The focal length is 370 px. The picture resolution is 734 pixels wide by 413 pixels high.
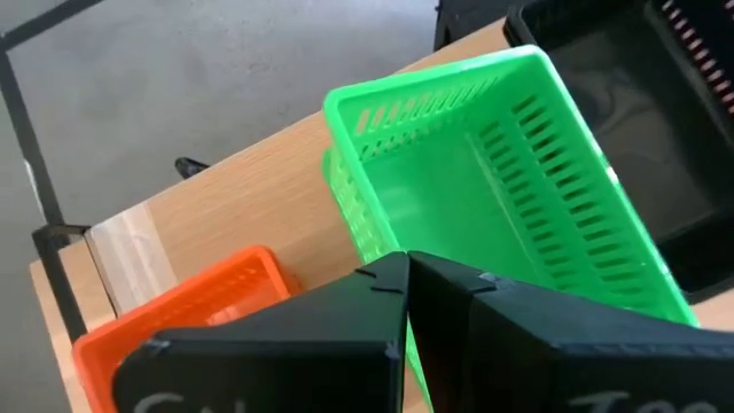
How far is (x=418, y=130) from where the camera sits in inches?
8.08

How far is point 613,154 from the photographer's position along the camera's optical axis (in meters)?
0.230

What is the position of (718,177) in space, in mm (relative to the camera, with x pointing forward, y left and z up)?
(217, -206, 20)

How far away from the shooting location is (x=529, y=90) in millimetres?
182

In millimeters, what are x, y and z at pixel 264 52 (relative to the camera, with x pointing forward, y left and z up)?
(1291, 368, 553)

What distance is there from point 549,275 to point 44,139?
1715mm

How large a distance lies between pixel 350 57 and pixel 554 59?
1126 millimetres

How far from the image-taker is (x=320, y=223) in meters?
0.247

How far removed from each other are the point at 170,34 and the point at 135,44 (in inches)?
5.21

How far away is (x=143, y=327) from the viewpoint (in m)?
0.197

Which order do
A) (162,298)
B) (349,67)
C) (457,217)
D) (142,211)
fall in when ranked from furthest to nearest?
(349,67), (142,211), (457,217), (162,298)

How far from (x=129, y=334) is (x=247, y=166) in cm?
12.1

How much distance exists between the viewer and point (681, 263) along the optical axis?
197 mm

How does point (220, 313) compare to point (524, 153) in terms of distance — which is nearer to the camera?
point (524, 153)

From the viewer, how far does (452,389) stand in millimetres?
66

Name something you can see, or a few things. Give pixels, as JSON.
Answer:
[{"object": "tilted green basket", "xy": [367, 248]}]

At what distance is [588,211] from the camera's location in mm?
177

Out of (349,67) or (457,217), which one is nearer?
(457,217)
